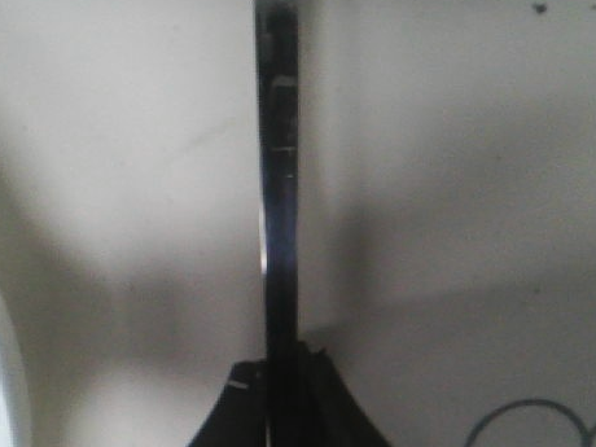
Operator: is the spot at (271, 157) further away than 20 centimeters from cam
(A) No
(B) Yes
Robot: A
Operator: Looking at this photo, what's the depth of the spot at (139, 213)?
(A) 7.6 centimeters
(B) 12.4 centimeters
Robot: B
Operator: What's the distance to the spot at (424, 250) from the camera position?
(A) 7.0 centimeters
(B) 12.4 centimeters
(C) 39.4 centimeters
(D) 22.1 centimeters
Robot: B
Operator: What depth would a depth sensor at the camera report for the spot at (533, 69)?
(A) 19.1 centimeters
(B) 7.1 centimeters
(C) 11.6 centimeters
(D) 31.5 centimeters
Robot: C
